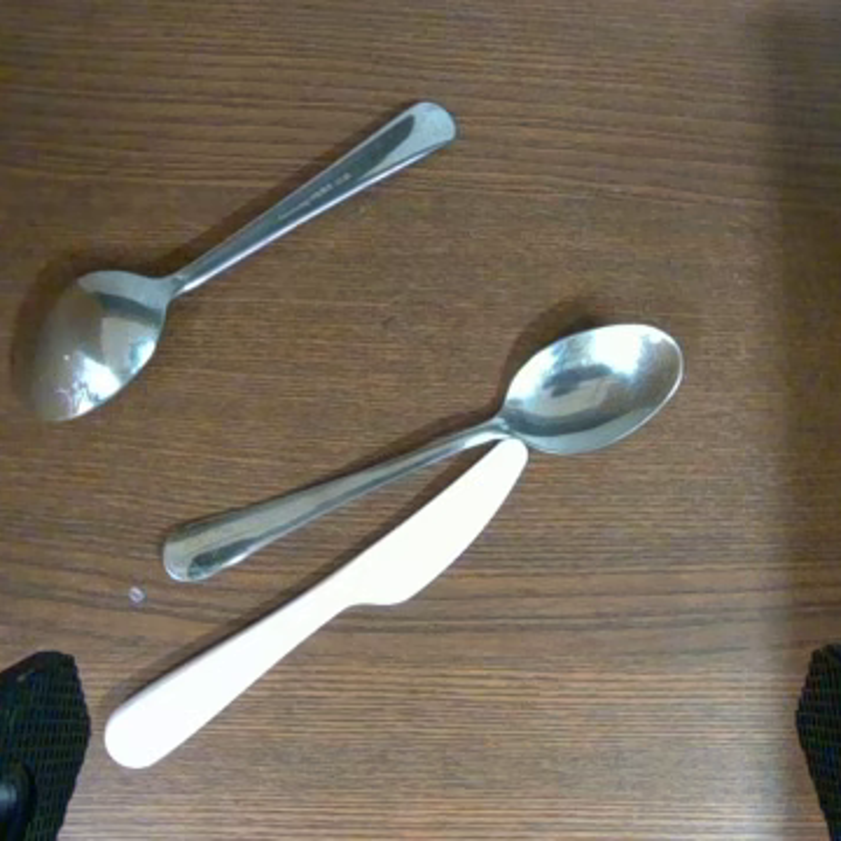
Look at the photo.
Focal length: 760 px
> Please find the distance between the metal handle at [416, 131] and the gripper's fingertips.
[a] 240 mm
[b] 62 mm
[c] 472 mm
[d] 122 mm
[a] 240 mm
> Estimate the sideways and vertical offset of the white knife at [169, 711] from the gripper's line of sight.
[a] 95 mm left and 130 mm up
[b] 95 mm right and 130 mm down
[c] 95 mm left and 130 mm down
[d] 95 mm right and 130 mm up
[c] 95 mm left and 130 mm down
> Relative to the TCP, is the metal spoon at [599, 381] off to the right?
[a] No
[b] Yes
[b] Yes
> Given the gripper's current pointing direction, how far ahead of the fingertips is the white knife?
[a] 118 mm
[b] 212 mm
[a] 118 mm
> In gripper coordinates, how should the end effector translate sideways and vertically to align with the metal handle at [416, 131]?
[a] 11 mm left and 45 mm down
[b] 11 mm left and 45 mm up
[b] 11 mm left and 45 mm up
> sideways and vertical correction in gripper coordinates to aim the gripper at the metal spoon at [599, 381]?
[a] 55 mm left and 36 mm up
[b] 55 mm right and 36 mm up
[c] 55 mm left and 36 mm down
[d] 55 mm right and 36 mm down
[d] 55 mm right and 36 mm down
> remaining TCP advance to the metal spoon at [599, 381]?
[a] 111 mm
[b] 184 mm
[b] 184 mm
